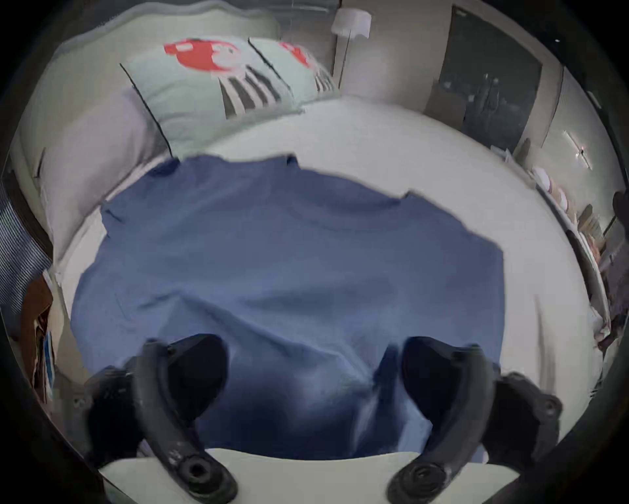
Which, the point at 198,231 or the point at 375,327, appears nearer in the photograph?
the point at 375,327

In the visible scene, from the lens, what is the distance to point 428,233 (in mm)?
199

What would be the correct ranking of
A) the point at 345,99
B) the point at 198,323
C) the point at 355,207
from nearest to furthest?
the point at 198,323 → the point at 355,207 → the point at 345,99

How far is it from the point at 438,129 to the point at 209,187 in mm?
942

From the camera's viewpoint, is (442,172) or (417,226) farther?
(442,172)

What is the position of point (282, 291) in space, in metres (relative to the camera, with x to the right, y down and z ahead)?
(-0.026, 0.033, 0.150)

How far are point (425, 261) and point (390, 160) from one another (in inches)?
8.05

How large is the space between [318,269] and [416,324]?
10.2cm

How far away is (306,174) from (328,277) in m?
0.158

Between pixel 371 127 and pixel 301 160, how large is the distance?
0.302 metres

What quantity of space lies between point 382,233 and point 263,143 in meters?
0.263

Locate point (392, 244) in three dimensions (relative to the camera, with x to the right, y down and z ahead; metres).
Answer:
(0.083, -0.008, 0.187)

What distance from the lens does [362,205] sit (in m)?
0.217

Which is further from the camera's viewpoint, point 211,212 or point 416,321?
point 211,212

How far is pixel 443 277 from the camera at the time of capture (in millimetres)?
168

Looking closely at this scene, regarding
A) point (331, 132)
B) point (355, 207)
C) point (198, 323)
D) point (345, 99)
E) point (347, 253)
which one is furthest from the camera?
point (345, 99)

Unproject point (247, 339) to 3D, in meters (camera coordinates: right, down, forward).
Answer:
(-0.051, 0.067, 0.127)

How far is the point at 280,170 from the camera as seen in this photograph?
244 mm

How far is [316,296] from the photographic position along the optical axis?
150mm

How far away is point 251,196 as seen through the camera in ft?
0.706

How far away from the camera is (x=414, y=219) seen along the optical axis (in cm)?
20.9

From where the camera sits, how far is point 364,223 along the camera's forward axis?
201 millimetres

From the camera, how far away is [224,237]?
178 mm
